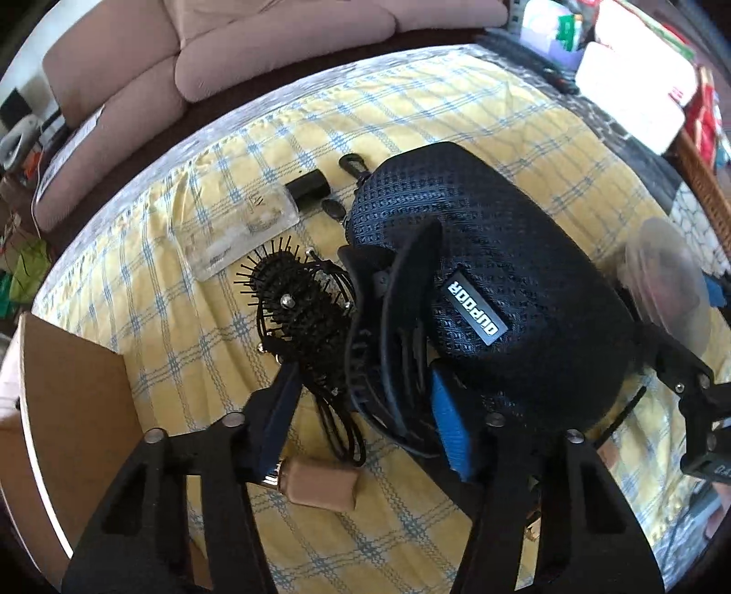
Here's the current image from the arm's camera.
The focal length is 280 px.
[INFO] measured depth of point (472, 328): 10.1 centimetres
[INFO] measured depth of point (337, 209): 16.5 centimetres
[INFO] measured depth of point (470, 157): 10.0 centimetres
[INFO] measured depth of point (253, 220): 16.8 centimetres
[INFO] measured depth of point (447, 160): 10.1 centimetres
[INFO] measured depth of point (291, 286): 13.4 centimetres
